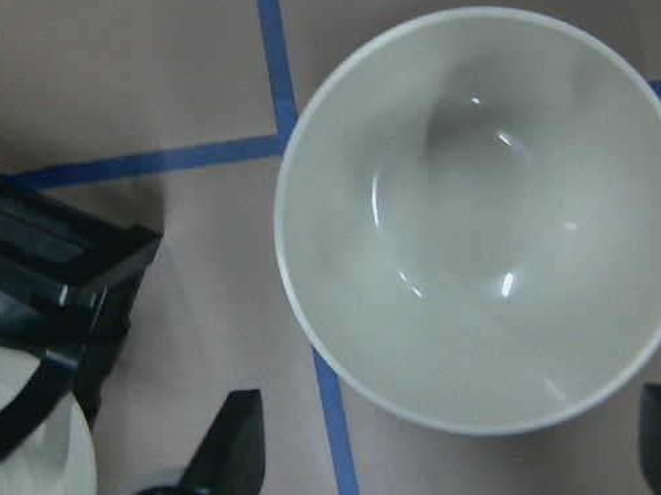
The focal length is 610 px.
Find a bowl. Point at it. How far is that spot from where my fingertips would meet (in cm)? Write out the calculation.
Where the fingertips would meet: at (447, 399), depth ≈ 16.0 cm
Bowl: at (485, 196), depth ≈ 28.7 cm
Forward = object depth − fingertip depth = 28.7 − 16.0 = 12.7 cm
Right of the fingertips ≈ 2.8 cm
Down from the fingertips ≈ -5.0 cm
Straight-line distance = √(forward² + right² + down²) = √(12.7² + 2.8² + (-5.0)²) = 13.9 cm
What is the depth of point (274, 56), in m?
0.276
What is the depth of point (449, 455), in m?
0.305
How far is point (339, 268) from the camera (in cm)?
26.1
